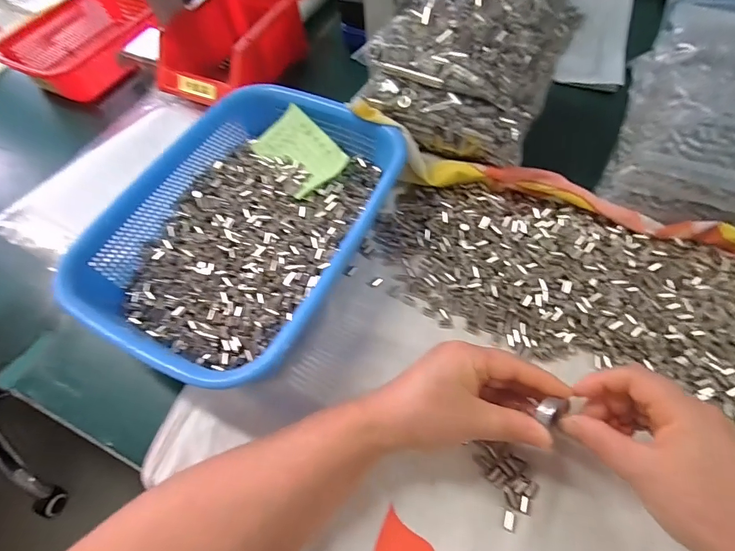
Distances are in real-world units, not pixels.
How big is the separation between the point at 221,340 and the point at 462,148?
0.279 meters

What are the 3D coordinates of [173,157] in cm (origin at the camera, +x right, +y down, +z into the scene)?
(-18.4, -11.2, 37.3)

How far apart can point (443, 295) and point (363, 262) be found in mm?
83

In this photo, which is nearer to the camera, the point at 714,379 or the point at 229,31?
the point at 714,379

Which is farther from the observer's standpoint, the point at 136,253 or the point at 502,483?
the point at 136,253

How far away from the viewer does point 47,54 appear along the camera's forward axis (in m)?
0.569

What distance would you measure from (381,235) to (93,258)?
0.252 metres

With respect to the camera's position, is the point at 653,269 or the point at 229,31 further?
the point at 229,31

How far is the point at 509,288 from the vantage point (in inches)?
13.78

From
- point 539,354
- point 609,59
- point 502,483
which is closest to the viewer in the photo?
point 502,483

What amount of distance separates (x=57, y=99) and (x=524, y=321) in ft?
2.102

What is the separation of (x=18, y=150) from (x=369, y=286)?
0.596 meters

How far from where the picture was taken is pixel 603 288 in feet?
1.102

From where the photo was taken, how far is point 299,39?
0.514 meters

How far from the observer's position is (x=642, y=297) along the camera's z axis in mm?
330

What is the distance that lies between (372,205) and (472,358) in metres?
0.150

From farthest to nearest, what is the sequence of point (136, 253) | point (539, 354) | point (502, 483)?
point (136, 253)
point (539, 354)
point (502, 483)

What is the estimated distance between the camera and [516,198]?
388 millimetres

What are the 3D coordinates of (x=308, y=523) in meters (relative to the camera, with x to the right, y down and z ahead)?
(-0.039, 0.161, 0.254)

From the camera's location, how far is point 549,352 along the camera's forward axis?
1.080 ft

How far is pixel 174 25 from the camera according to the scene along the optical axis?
1.576 ft

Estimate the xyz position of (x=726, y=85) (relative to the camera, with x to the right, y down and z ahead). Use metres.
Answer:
(0.293, -0.155, 0.320)

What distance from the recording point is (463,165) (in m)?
0.377
